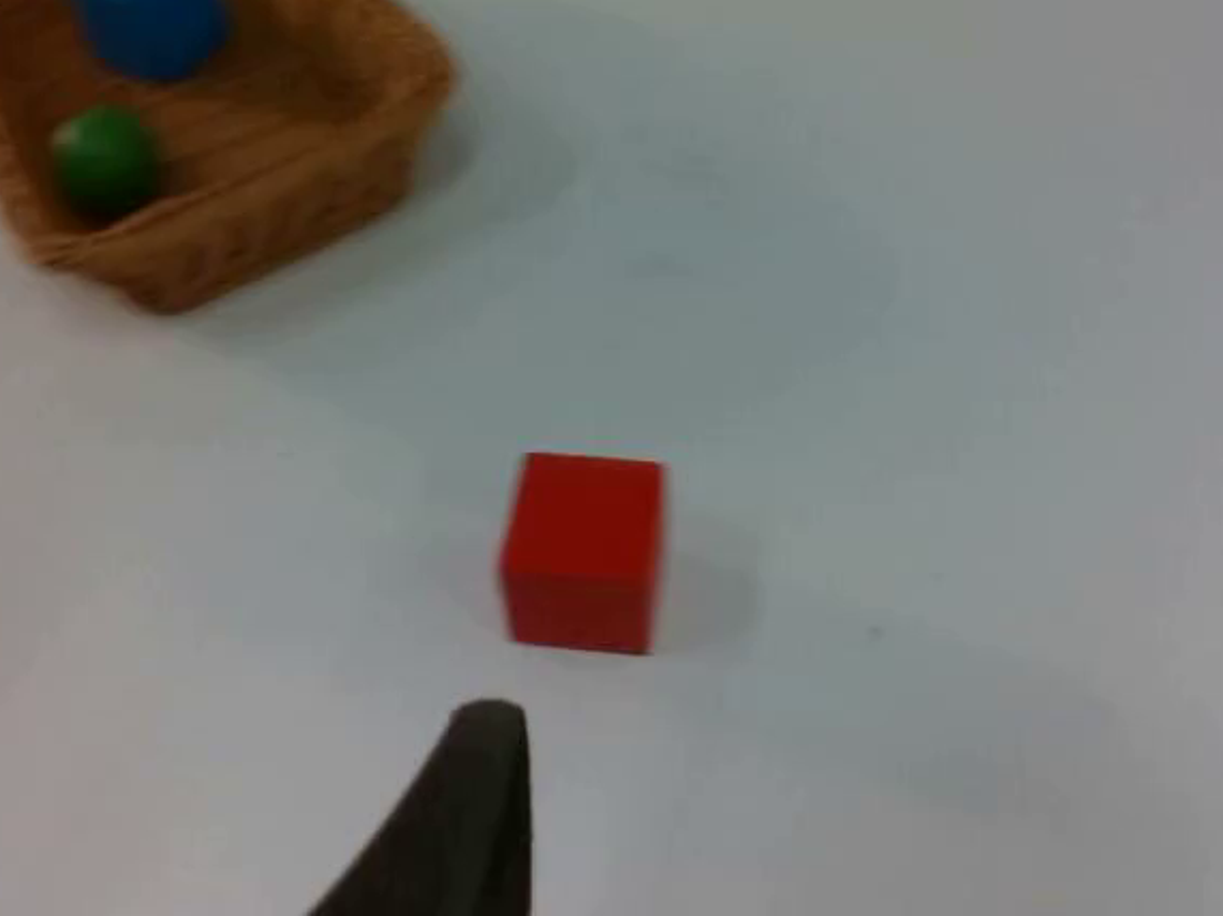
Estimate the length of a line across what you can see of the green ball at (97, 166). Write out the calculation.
Real size ≈ 4.4 cm
Edge pixels: (61, 185), (153, 139)
Size in the image = √((153 - 61)² + (185 - 139)²) = 103 px
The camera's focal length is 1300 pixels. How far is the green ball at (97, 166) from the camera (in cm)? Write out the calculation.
Distance from the camera = focal length · real size / size in the image = 1300 · 4.4 / 103 = 55.5 cm
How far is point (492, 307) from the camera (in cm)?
55.9
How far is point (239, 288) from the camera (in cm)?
57.6
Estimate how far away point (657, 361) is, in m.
0.533
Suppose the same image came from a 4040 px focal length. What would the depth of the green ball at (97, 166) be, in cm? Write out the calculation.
Distance from the camera = focal length · real size / size in the image = 4040 · 4.4 / 103 = 172.6 cm
